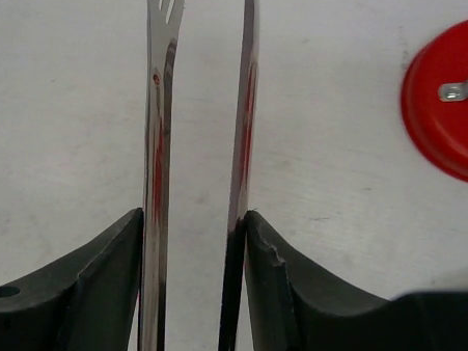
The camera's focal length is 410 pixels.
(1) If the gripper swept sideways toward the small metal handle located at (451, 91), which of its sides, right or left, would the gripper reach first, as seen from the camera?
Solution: Left
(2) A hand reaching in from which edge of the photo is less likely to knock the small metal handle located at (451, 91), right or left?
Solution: Left
